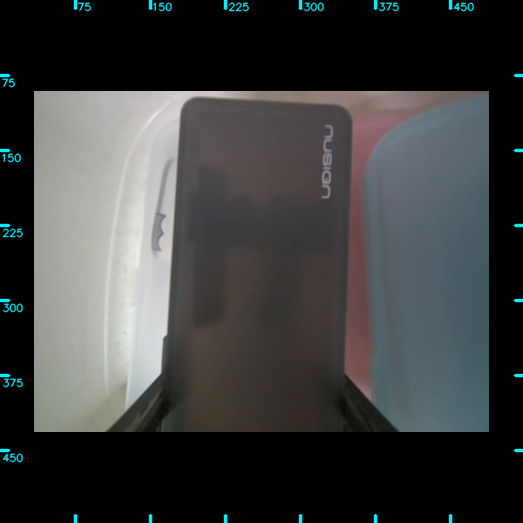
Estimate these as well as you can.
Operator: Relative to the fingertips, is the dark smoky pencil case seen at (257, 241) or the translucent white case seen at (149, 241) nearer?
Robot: dark smoky pencil case
